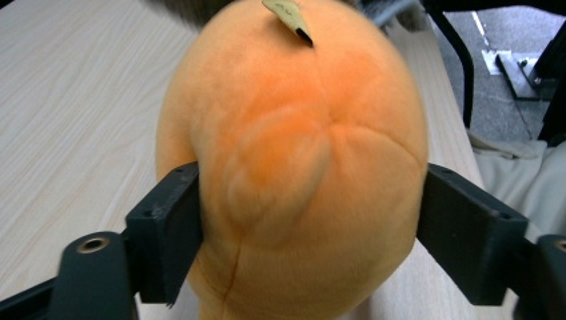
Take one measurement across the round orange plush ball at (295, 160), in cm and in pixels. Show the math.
True size: about 8.4 cm
Opposite edges: (158, 160), (426, 160)
Size in pixels = 426 - 158 = 268 px
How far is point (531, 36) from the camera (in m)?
1.35
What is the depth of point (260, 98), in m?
0.07
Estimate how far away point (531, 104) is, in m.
1.10
